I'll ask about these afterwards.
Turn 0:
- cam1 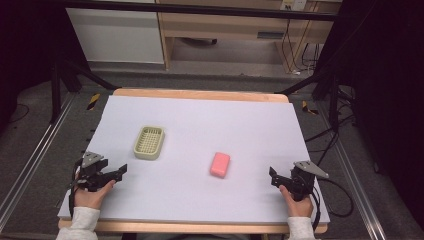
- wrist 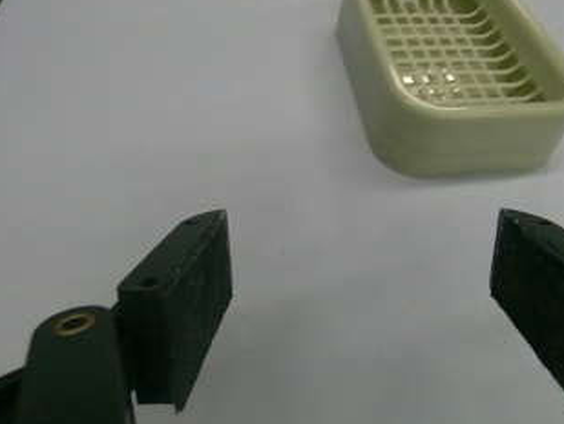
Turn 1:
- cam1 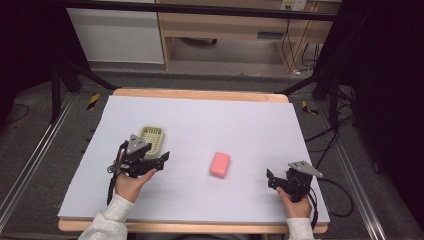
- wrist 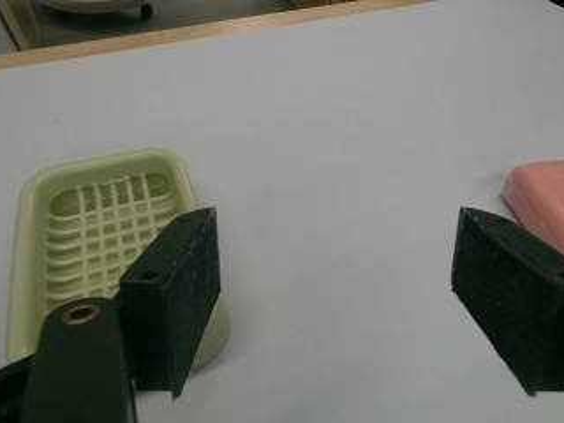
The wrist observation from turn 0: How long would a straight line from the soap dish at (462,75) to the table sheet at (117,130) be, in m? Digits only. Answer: 0.157
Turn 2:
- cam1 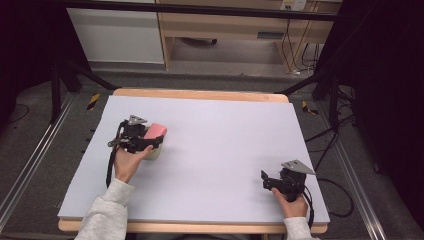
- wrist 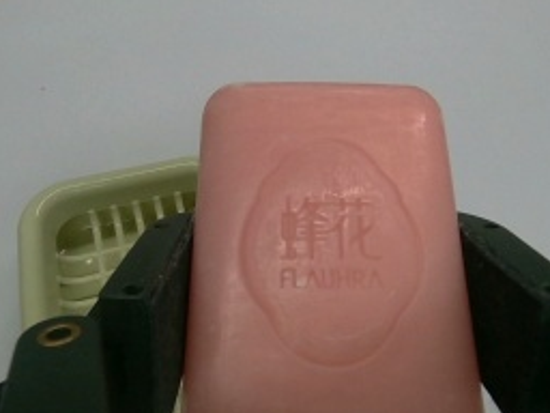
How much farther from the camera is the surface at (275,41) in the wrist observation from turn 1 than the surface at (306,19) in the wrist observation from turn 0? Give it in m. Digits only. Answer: 0.152
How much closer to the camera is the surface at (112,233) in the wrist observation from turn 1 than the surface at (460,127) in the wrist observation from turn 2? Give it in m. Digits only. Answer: 0.053
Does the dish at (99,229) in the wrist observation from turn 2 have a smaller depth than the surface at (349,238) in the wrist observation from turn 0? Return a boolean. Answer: false
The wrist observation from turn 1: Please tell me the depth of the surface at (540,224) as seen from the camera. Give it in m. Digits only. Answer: 0.221
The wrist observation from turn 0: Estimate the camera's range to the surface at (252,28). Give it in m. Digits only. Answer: 0.223
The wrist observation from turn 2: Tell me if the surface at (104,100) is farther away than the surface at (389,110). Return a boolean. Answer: true
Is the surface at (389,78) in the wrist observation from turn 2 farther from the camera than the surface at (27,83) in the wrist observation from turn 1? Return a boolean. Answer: false
